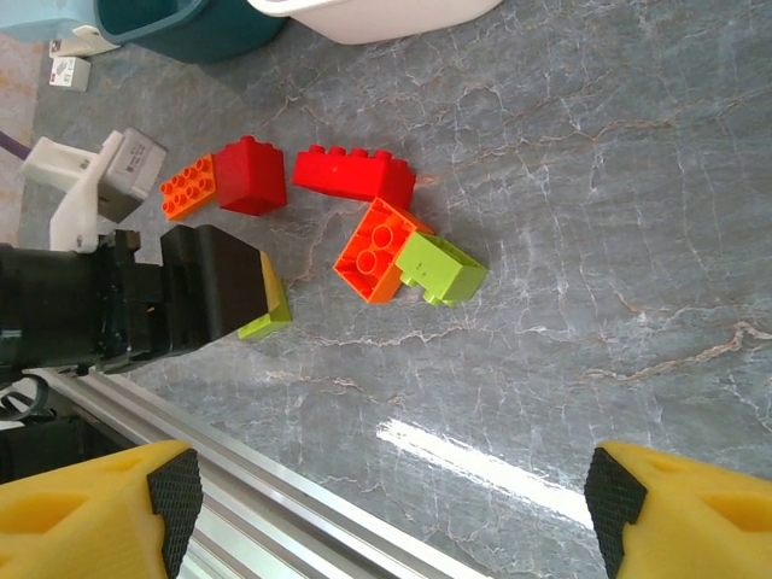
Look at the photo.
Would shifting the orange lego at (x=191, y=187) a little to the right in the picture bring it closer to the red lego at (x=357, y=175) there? yes
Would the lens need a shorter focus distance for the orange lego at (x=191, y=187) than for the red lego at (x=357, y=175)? no
